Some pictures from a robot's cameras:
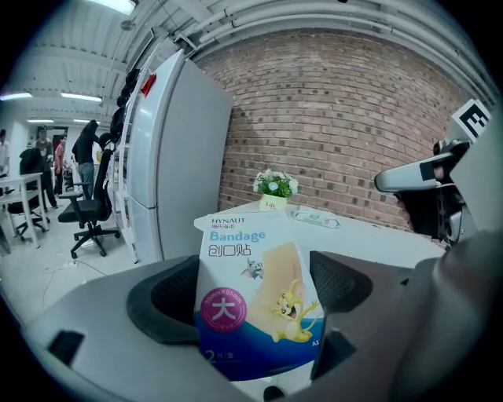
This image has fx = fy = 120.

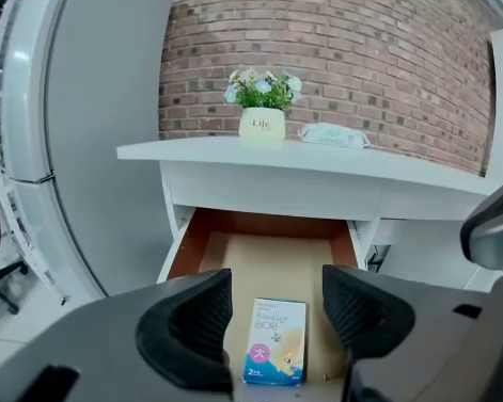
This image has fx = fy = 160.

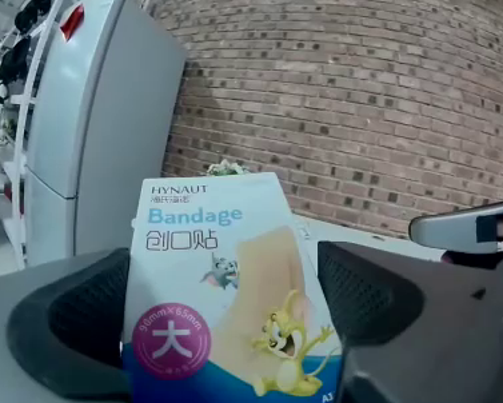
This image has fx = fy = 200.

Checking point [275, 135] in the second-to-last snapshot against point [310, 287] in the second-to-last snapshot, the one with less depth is point [310, 287] in the second-to-last snapshot.
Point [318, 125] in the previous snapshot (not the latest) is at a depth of 36.2 cm.
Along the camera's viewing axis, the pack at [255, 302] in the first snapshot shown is 6.0 cm out.
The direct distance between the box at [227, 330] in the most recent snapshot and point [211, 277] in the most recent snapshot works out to 2.2 cm.
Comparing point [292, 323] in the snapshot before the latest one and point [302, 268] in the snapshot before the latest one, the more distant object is point [302, 268] in the snapshot before the latest one.
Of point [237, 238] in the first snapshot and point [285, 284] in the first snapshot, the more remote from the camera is point [237, 238] in the first snapshot.
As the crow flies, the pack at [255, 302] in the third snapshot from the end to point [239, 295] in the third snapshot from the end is 1.1 cm.
